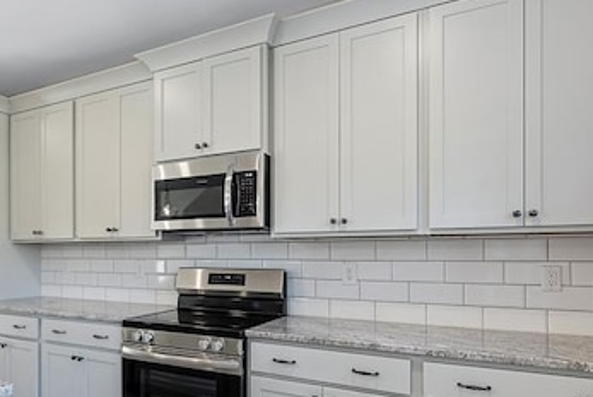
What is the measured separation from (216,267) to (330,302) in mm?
778

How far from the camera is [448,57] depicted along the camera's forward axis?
8.02 feet

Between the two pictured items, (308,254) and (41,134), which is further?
(41,134)

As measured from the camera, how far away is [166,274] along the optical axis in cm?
337

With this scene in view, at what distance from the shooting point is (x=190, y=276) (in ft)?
10.4

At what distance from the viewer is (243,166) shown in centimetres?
274

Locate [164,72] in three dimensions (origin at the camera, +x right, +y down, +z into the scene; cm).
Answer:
(-81, -75, 301)

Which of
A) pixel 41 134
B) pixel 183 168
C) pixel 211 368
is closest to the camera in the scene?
pixel 211 368

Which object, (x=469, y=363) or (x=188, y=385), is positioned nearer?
(x=469, y=363)

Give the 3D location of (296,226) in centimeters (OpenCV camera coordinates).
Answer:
(-2, 16, 267)

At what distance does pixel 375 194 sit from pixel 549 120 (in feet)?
2.41

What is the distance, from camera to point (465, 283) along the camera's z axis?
8.58 ft

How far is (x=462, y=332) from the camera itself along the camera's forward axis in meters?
2.46

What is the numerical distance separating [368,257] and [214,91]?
126 centimetres

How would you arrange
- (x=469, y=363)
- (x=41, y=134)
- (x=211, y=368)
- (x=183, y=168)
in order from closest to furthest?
(x=469, y=363) < (x=211, y=368) < (x=183, y=168) < (x=41, y=134)

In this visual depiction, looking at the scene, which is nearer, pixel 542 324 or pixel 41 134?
pixel 542 324

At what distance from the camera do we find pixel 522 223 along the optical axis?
2.27 metres

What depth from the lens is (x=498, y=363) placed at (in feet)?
6.49

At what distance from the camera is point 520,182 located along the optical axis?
229 cm

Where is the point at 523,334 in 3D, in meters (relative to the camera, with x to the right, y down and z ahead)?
(1.00, 0.63, 2.43)

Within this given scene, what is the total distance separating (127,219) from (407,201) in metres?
1.77

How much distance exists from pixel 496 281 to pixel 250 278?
1287mm

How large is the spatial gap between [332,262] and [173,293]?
1.18 meters
